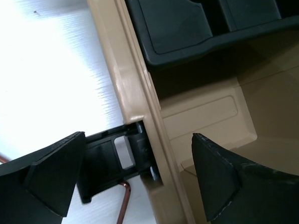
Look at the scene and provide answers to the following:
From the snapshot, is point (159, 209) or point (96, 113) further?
point (96, 113)

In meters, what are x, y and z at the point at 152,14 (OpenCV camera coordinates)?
(0.002, -0.091, 0.184)

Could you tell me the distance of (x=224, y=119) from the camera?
1.121 feet

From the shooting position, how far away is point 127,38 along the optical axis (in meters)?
0.14

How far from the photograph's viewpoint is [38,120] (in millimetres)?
281

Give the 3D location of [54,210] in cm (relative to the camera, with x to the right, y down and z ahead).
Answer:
(-4.9, 5.2, 10.0)

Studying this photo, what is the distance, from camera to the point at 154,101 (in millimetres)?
143

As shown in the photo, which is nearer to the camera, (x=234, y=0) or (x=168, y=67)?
(x=168, y=67)

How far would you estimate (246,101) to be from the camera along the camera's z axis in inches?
13.54

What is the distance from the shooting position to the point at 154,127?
0.14m

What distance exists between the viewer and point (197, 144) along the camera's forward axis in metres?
0.13

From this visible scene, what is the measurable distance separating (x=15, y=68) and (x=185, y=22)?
247 millimetres

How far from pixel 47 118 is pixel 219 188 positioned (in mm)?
265

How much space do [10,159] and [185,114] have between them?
26.9cm

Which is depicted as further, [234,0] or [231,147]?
[231,147]

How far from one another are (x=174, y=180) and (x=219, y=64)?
0.26 meters

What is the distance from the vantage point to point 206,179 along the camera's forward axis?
0.373 ft

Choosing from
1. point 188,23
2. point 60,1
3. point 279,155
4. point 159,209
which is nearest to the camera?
point 159,209

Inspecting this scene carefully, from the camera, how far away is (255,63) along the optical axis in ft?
0.97

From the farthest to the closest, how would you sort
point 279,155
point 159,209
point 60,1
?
point 60,1 > point 279,155 > point 159,209

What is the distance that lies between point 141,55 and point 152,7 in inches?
2.78

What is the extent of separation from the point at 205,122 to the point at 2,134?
1.013 feet

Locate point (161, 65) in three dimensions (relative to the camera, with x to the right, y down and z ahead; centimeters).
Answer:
(0.9, -3.4, 14.7)
